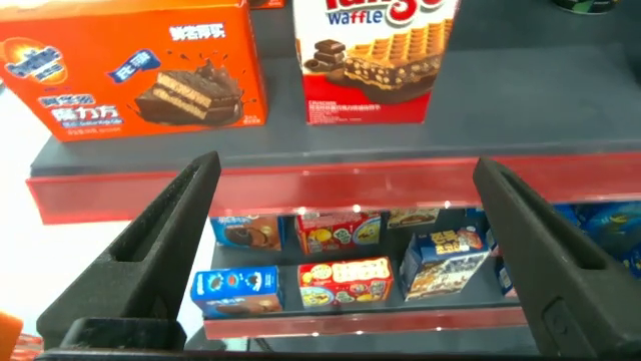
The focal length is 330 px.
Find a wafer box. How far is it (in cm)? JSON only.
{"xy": [376, 60], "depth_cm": 21.5}
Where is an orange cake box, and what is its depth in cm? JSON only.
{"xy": [150, 81], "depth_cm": 22.0}
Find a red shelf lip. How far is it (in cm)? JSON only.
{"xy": [100, 191], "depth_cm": 24.3}
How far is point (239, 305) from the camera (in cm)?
48.4
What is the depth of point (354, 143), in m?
0.246
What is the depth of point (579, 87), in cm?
29.1
